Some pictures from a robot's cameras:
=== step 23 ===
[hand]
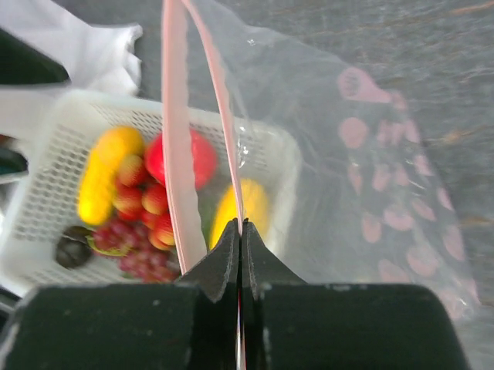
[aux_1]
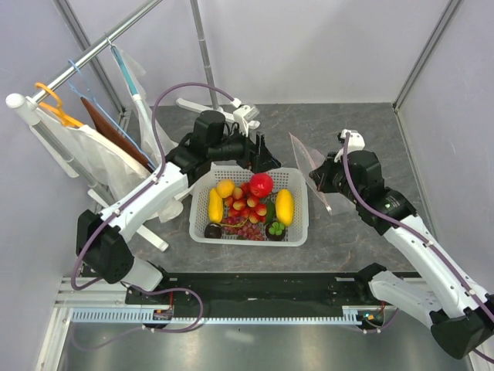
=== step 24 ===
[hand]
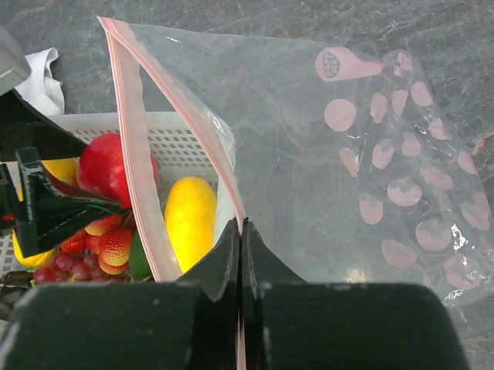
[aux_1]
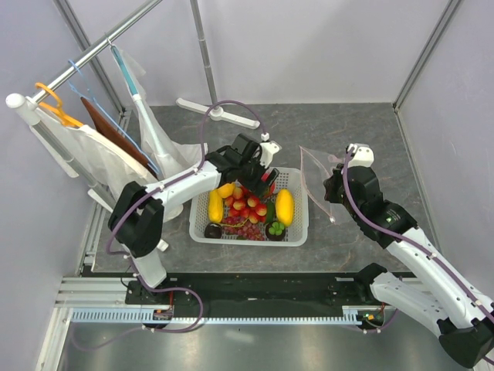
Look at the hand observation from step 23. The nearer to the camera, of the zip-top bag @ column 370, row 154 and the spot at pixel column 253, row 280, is the spot at pixel column 253, row 280.
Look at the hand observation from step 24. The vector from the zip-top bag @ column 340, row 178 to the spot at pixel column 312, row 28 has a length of 20.4 centimeters.
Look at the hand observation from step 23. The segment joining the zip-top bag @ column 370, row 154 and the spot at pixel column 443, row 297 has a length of 17.7 centimeters.
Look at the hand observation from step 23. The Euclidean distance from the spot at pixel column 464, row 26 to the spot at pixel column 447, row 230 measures 25.6 centimeters.
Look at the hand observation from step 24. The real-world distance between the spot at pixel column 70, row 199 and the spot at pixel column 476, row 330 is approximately 38.4 centimeters.
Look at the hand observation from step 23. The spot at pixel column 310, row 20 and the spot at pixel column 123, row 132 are 31.0 centimeters apart.
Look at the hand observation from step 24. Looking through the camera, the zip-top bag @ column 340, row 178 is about 34.5 centimeters away.
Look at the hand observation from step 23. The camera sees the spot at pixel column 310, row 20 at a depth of 43.6 centimeters.
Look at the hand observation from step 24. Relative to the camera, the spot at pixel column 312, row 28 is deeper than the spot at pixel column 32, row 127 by 12.1 centimeters.
